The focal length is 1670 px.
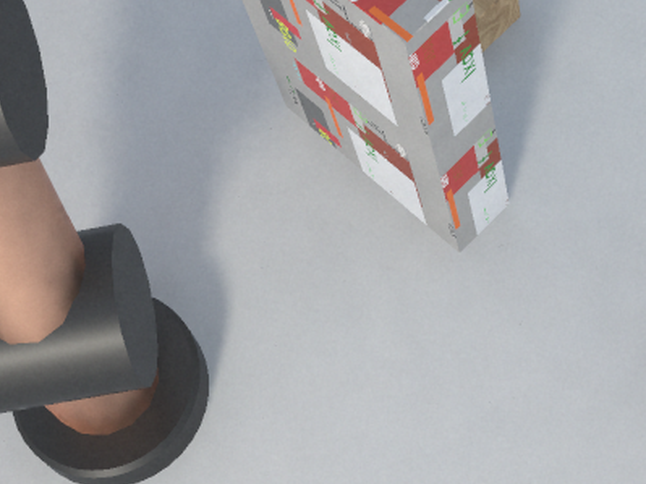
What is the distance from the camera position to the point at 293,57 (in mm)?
1130

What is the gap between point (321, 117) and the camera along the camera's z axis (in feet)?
3.94

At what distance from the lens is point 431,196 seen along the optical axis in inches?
44.48

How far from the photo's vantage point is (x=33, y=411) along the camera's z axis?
116.2 centimetres

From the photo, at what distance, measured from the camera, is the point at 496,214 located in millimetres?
1194

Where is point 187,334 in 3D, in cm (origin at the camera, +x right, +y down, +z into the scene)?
(-9.5, 6.4, 116.7)

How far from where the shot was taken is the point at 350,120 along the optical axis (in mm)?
1142

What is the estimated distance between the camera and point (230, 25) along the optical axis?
4.263 ft

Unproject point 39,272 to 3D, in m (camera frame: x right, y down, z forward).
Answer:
(-0.164, 0.018, 0.966)

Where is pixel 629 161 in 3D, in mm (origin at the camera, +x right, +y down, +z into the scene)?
(219, -58, 1197)

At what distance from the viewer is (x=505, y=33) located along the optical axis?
1.25 metres

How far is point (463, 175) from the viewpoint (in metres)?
1.10
